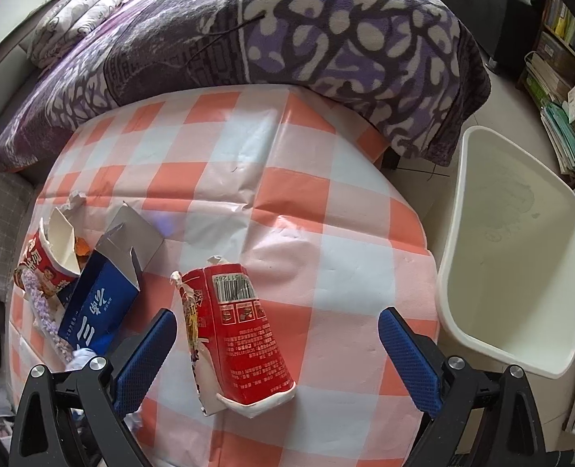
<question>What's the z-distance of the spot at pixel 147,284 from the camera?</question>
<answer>7.4 inches</answer>
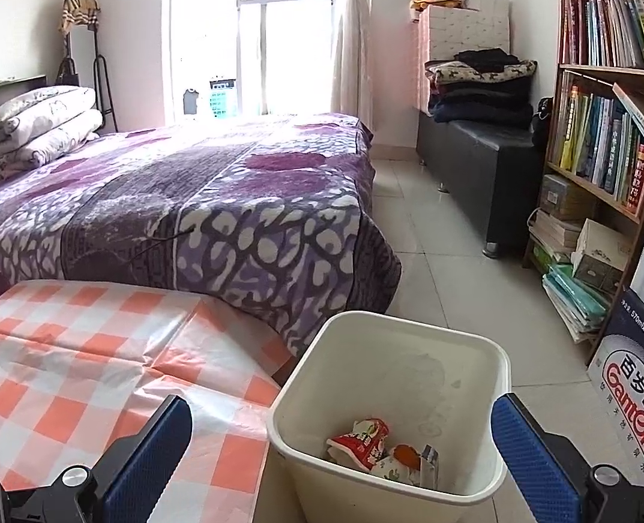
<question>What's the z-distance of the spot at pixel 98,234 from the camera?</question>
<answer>21.8 inches</answer>
